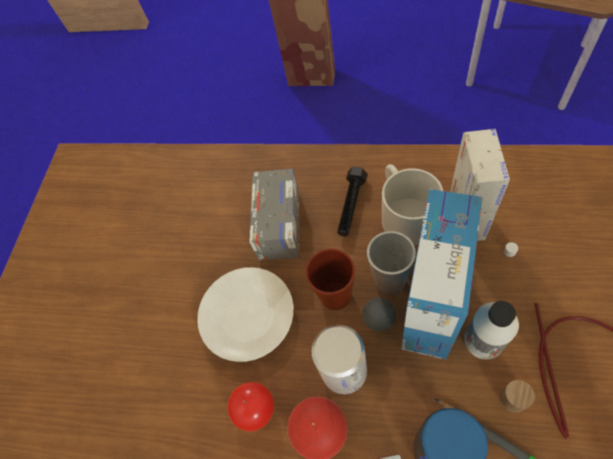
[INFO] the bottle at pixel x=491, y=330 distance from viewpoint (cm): 60.6
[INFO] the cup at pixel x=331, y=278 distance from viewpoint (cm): 76.0
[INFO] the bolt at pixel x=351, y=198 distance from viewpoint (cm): 81.8
